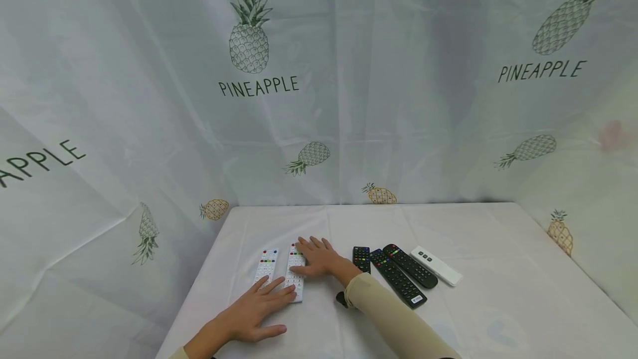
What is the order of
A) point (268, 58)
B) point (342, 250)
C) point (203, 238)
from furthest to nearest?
point (203, 238) → point (342, 250) → point (268, 58)

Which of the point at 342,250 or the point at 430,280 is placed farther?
the point at 342,250

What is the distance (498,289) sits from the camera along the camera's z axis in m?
0.543

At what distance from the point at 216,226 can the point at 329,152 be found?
49.8 cm

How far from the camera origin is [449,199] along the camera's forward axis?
0.782m

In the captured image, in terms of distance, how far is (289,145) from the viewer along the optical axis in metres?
0.636

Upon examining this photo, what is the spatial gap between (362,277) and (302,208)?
41.4cm

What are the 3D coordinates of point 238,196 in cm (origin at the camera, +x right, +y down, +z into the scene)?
(-28.4, 6.6, 80.5)

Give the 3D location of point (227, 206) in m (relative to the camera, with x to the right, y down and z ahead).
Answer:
(-0.336, 0.111, 0.837)

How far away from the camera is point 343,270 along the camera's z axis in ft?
1.626

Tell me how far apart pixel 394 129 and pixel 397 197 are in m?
0.293

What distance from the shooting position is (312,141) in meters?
0.636

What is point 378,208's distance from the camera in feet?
2.573

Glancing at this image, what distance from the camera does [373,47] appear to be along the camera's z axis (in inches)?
17.88

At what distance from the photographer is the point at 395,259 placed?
606 millimetres

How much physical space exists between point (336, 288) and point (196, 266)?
0.438m

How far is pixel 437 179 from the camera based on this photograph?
2.328 ft

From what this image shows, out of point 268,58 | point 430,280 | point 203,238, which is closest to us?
point 268,58

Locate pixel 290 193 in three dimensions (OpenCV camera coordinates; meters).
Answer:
(-0.097, 0.055, 0.781)

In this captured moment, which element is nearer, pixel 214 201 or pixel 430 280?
pixel 430 280

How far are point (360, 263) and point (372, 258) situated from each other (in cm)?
3.7

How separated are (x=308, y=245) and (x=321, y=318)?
0.195m
